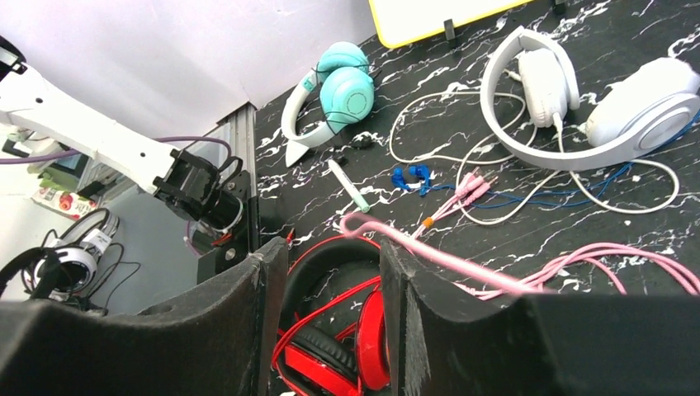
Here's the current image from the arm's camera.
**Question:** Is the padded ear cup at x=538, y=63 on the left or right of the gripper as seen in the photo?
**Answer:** right

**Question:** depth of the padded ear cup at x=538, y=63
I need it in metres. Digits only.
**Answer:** 0.376

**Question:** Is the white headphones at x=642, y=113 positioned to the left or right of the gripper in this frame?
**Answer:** right

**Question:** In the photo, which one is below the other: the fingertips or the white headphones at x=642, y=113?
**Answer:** the fingertips

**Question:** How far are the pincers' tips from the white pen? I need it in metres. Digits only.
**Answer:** 0.396

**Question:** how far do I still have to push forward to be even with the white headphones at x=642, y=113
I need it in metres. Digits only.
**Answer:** 0.166

